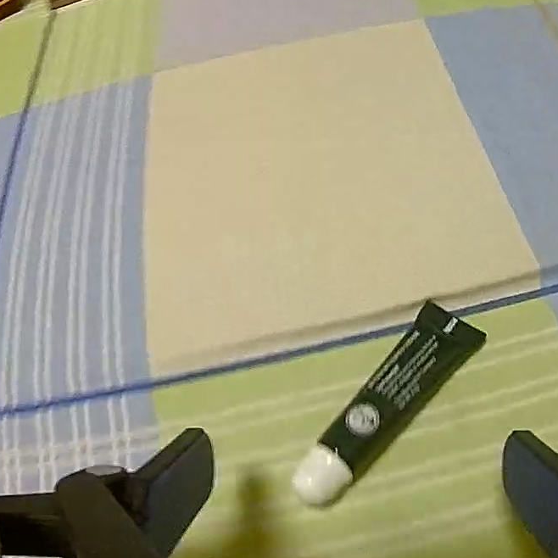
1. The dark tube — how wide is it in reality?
About 1.9cm.
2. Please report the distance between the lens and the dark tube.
About 19.6cm.
